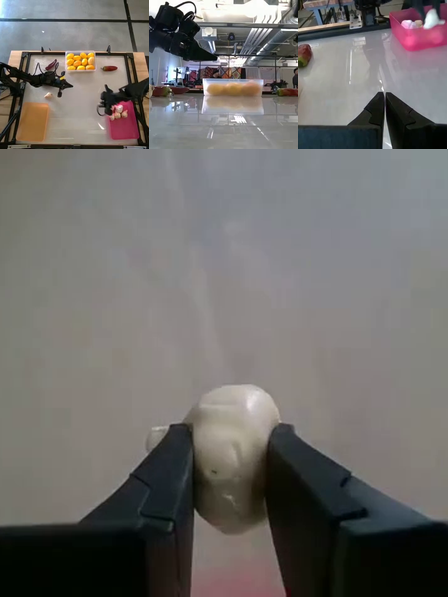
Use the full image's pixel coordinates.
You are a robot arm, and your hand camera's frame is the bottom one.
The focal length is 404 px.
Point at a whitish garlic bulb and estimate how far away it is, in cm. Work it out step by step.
Pixel: (228, 429)
Opposite edges: (228, 385), (245, 529)
Span in pixels = √((245 − 228)² + (529 − 385)²) = 145 px
Physical span ≈ 3.6 cm
Distance from the camera = focal length × physical span ÷ span in pixels = 404 × 3.6 ÷ 145 = 10.0 cm
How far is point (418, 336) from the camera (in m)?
0.20
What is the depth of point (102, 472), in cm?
22.6
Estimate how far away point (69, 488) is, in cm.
22.9
